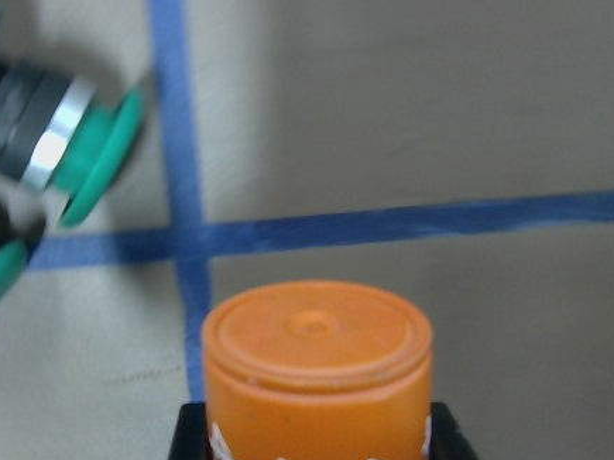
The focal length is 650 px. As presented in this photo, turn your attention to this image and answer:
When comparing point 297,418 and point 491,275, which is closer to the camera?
point 297,418

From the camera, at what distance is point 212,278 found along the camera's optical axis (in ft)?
0.633

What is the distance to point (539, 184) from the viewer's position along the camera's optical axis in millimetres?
196

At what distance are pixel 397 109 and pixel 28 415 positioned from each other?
0.144m

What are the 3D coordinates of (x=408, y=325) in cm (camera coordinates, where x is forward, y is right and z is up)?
(14.0, 2.1, -2.0)

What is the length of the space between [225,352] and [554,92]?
121mm

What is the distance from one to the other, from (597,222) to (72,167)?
0.494 feet

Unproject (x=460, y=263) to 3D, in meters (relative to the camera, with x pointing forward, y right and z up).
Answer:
(0.200, 0.046, -0.010)

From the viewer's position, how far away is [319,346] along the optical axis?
0.436 ft

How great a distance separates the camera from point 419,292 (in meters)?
0.201

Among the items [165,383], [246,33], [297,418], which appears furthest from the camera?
[165,383]

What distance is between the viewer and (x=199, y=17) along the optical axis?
173 millimetres

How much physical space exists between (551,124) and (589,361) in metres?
0.077

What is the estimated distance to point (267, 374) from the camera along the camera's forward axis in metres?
0.125

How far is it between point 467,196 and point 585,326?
0.188 feet

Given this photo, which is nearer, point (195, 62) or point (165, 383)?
point (195, 62)

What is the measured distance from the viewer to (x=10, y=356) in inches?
7.56

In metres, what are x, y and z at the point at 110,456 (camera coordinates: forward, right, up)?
(0.204, -0.061, -0.071)

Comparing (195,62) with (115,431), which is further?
(115,431)

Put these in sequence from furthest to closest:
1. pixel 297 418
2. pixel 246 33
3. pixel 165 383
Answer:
pixel 165 383
pixel 246 33
pixel 297 418

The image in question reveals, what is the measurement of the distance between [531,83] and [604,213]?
0.150ft

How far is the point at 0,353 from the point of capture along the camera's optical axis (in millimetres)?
192

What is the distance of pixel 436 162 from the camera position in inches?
7.52
